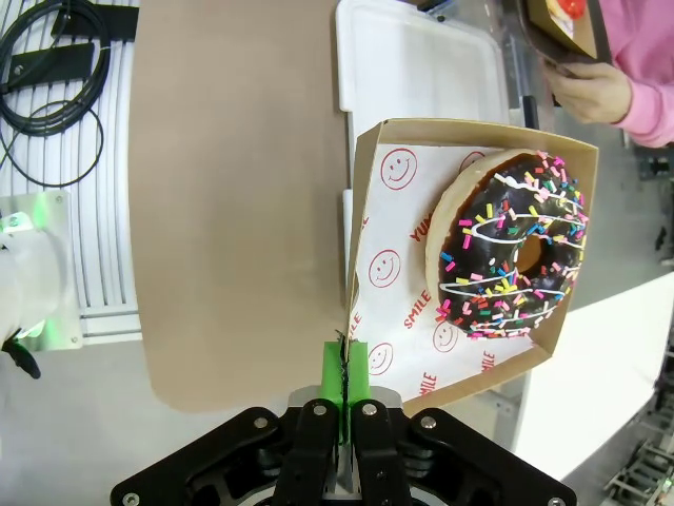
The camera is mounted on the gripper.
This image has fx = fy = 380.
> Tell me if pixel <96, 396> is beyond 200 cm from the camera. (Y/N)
N.
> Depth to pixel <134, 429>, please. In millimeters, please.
Around 1169 mm.
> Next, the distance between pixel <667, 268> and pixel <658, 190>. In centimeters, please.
Around 102.9 cm.
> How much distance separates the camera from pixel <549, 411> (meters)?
Around 0.801 m.
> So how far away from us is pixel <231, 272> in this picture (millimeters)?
Around 441 mm.
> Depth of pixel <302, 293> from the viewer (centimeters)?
Around 48.3 cm.
